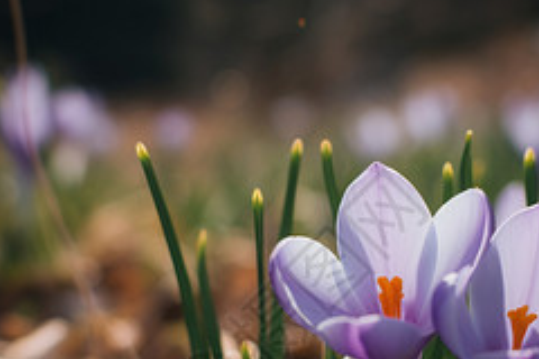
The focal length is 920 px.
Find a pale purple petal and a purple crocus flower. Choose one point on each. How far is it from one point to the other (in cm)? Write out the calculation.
Pale purple petal: pixel (382, 232), depth ~ 22.4 cm
Purple crocus flower: pixel (526, 313), depth ~ 21.7 cm
Offset across the image ~ 3.9 cm
Depth offset = 22.4 - 21.7 = 0.7 cm
Distance = sqrt(offset across the image**2 + depth offset**2) = sqrt(3.9**2 + 0.7**2) = 4.0 cm
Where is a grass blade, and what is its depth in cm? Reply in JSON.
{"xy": [192, 328], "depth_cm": 25.8}
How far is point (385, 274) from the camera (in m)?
0.23
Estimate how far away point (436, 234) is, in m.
0.22
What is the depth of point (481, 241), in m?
0.21
